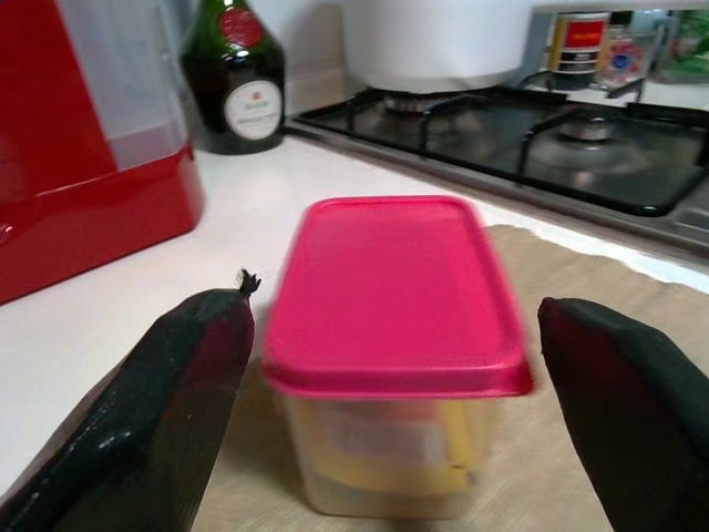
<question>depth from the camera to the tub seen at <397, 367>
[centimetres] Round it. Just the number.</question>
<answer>10</answer>
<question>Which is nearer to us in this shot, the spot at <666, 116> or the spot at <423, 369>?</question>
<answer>spot at <423, 369></answer>
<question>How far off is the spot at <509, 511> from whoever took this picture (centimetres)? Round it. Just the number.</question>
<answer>14</answer>
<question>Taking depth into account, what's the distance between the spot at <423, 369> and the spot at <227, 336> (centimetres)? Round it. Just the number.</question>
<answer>4</answer>
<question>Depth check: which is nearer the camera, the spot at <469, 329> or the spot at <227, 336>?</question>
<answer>spot at <227, 336></answer>
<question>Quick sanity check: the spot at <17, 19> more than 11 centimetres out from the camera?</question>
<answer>yes</answer>
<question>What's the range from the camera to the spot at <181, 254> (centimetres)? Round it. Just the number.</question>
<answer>29</answer>
